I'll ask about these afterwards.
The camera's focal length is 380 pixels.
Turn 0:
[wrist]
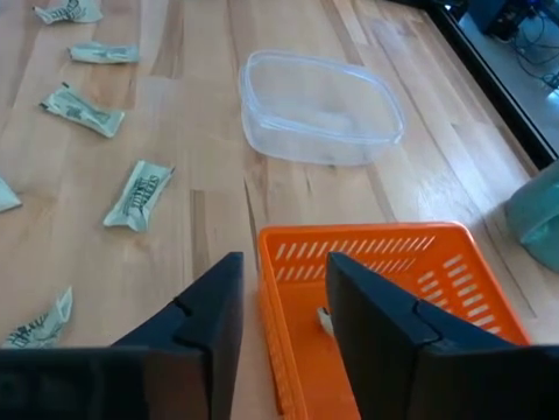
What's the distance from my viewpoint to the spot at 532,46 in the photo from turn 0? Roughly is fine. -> 3169 mm
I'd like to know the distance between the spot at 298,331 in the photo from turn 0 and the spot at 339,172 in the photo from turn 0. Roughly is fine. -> 157 mm
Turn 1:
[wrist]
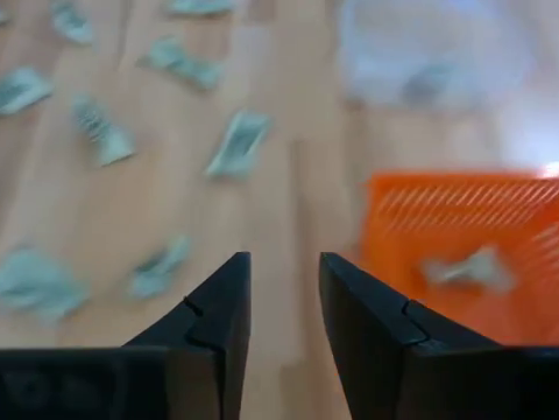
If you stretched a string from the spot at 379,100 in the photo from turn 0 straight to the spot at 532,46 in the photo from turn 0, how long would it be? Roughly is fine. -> 3601 mm
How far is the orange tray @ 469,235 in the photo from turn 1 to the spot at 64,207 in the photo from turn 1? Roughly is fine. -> 264 mm
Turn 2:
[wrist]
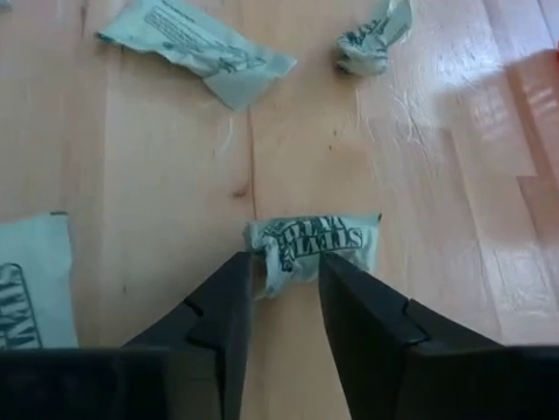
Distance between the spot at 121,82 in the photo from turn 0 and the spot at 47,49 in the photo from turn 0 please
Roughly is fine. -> 71 mm
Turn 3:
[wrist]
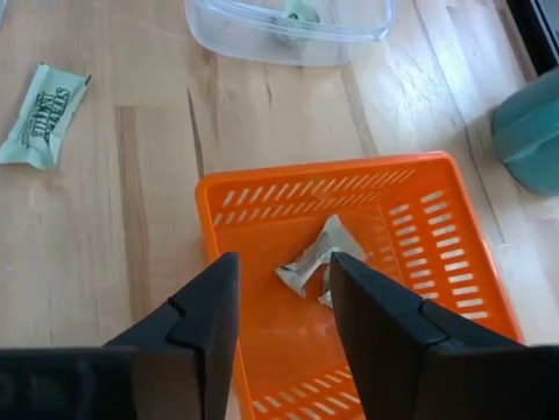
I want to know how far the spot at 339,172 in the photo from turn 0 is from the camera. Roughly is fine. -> 344 mm
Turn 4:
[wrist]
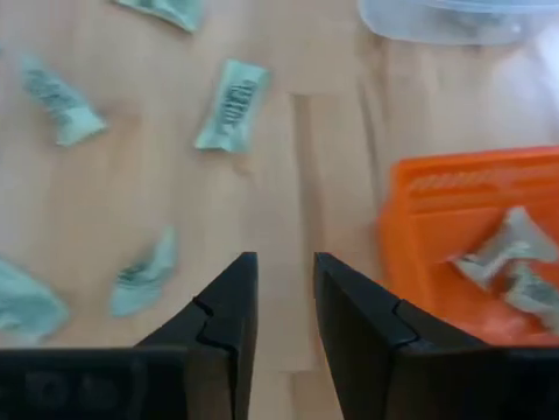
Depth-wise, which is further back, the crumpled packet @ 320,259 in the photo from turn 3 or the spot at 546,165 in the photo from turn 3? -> The spot at 546,165 in the photo from turn 3
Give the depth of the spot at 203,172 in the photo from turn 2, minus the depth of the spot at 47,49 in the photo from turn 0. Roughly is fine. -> -200 mm
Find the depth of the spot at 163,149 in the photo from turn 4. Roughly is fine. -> 210 mm
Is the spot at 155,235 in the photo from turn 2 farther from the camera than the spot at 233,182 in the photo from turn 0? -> No
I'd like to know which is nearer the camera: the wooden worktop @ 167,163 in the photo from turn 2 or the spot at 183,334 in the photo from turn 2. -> The spot at 183,334 in the photo from turn 2
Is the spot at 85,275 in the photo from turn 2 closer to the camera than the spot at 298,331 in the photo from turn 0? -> Yes
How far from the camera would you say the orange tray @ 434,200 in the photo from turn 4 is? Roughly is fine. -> 201 mm
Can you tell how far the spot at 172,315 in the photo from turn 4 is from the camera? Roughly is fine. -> 188 mm
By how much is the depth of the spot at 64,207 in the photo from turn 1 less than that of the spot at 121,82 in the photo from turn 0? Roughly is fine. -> 94 mm
